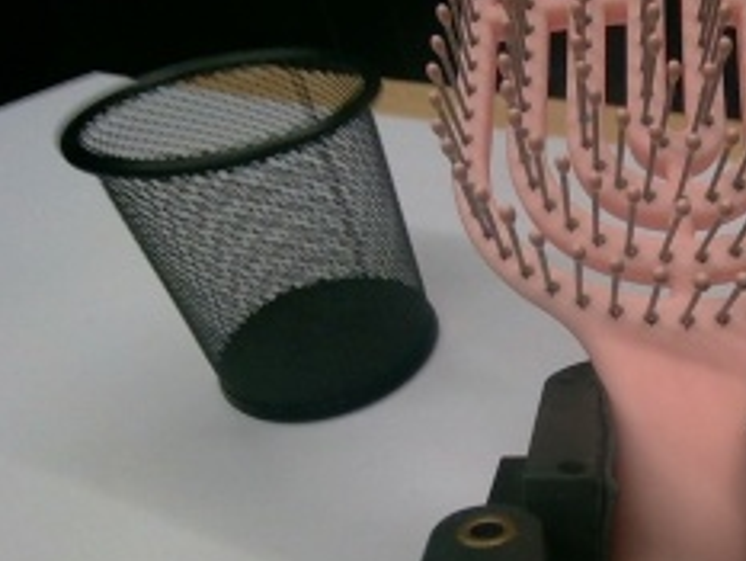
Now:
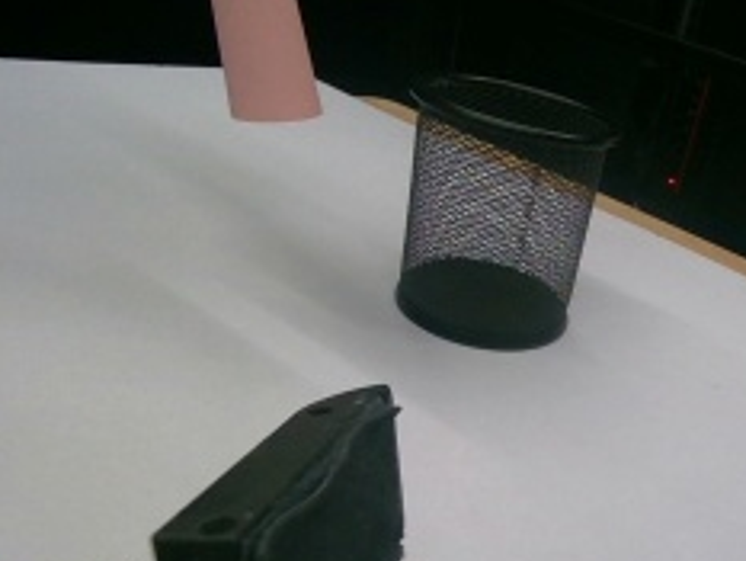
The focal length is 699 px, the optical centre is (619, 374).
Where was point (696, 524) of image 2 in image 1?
out of view
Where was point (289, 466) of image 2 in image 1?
on the gripper
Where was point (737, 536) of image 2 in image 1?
out of view
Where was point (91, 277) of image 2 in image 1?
out of view
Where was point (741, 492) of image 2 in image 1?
hidden
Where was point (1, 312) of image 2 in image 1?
out of view
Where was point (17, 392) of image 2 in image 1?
out of view
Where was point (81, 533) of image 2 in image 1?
out of view
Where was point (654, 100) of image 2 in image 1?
out of view
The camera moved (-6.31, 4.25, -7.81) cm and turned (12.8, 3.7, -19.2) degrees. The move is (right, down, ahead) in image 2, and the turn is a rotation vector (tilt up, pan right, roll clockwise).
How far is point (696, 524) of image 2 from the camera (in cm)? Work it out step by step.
Same point in image 1: out of view, so can't triangulate
Depth by eye ≈ 24.5 cm
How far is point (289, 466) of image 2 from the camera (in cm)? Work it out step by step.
Same point in image 1: it moves with the camera, so can't triangulate
Depth by eye ≈ 7.3 cm
